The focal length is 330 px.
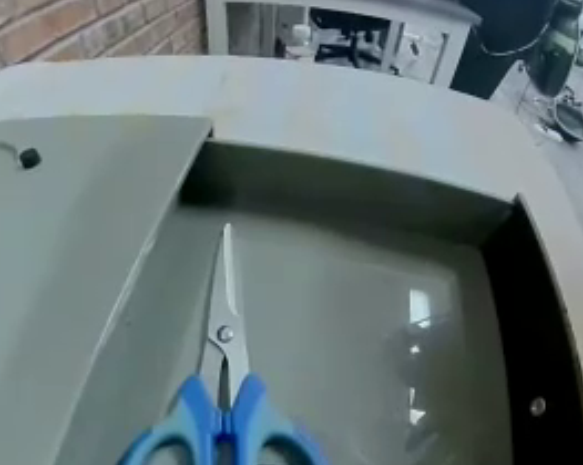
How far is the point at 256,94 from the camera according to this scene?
29.5cm

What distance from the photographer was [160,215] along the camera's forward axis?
11.5cm

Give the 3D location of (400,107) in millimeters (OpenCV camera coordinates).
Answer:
(99, -114, 310)

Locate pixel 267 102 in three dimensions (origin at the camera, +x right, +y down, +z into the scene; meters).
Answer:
(-0.018, -0.109, 0.284)

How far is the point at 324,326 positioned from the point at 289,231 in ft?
0.180

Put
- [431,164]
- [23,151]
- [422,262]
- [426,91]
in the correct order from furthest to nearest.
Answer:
1. [426,91]
2. [431,164]
3. [422,262]
4. [23,151]

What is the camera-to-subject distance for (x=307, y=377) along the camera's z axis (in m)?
0.125

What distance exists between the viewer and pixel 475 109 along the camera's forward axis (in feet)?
1.123

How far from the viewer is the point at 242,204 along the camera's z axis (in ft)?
0.596

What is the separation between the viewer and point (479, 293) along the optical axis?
16.7cm

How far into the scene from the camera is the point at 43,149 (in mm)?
140

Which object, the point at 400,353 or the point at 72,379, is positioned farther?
the point at 400,353

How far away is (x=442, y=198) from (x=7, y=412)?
0.198 m

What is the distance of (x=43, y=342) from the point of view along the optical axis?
7.6cm

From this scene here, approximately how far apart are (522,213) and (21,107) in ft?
1.331

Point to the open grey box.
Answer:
(548, 350)

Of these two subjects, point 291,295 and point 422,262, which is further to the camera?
point 422,262

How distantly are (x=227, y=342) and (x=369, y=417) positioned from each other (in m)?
0.064
